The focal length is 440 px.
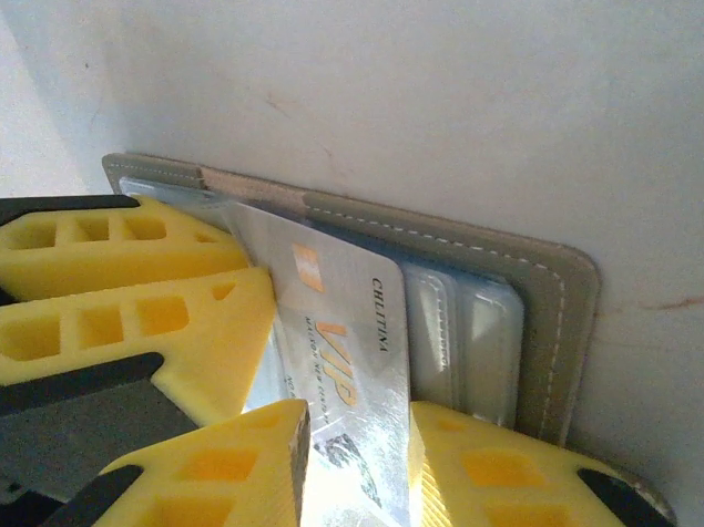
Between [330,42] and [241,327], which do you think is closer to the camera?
[330,42]

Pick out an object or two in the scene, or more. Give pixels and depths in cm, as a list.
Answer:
- silver credit card (342, 319): 10.2 cm

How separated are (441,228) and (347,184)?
0.02m

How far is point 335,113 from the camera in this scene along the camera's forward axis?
0.264ft

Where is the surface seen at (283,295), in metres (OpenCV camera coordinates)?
(-0.018, 0.008, 0.115)

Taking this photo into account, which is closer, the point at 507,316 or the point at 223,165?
the point at 507,316

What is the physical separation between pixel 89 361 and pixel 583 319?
87mm

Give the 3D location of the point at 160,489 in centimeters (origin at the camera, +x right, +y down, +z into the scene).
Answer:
(-2.6, 3.1, 5.8)

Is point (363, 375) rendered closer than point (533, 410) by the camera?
No

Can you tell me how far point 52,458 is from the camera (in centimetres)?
8.5

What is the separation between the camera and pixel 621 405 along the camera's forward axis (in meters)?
0.07

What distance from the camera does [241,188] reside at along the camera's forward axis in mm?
112

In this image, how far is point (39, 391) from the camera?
0.250 feet

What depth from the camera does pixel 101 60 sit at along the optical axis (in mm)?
135

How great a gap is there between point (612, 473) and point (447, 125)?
0.06 m

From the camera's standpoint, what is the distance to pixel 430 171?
0.238 feet

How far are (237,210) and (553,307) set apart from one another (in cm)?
7.9

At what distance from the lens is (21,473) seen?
0.08 m
